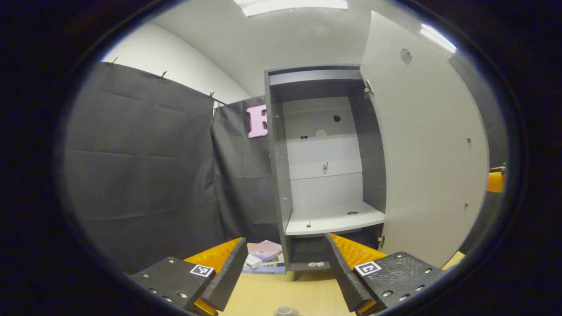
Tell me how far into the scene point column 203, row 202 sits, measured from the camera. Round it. 106 cm.
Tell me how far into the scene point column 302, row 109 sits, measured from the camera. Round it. 82 cm.
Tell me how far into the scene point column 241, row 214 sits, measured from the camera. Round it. 114 cm.
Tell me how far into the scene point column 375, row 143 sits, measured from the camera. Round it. 52 cm.
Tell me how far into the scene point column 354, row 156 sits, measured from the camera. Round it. 74 cm.
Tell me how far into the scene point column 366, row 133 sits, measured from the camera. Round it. 61 cm.
